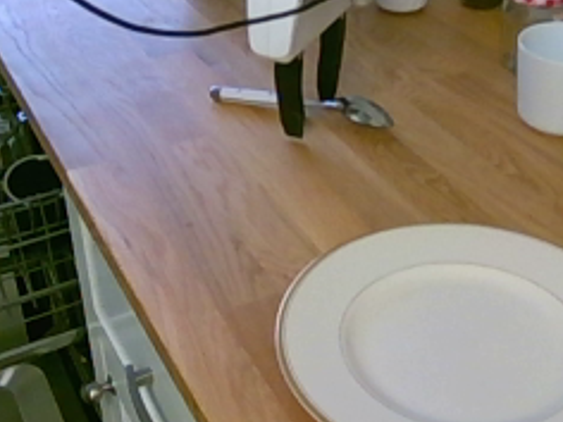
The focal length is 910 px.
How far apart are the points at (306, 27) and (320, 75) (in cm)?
13.3
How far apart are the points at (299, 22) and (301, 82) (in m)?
0.071
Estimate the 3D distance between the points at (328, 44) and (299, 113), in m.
0.098
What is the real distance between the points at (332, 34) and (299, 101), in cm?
9.9
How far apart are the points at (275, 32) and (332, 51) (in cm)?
15.6
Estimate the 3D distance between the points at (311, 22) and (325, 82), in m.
0.130
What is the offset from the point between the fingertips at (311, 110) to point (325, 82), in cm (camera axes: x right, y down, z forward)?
1.5, -3.1, 2.5
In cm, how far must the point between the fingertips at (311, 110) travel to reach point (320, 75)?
4.6
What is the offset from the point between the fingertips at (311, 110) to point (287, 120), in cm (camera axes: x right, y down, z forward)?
-2.2, 1.3, -4.4
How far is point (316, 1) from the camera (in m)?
0.817
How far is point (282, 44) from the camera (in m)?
0.774
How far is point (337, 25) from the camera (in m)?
0.903
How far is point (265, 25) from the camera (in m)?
0.772
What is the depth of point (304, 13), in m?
0.797
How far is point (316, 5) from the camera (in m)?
0.819
